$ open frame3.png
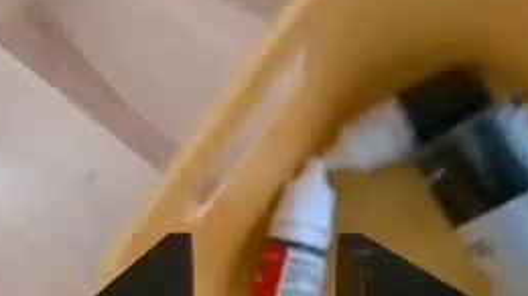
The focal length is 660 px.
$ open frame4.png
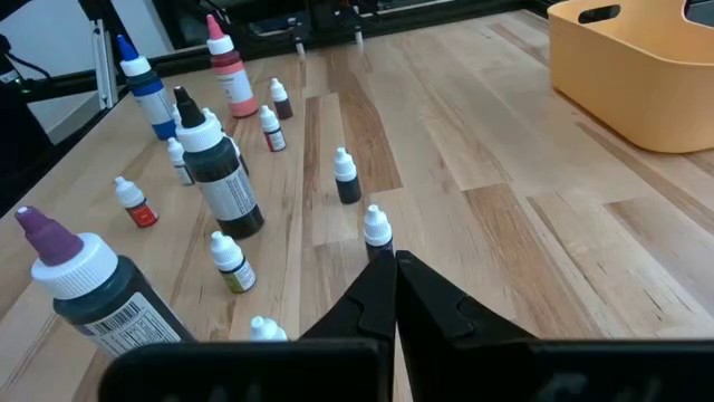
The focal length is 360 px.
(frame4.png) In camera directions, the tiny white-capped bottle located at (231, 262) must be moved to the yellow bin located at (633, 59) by 29 centimetres to the right, 15 centimetres up and 4 centimetres forward.
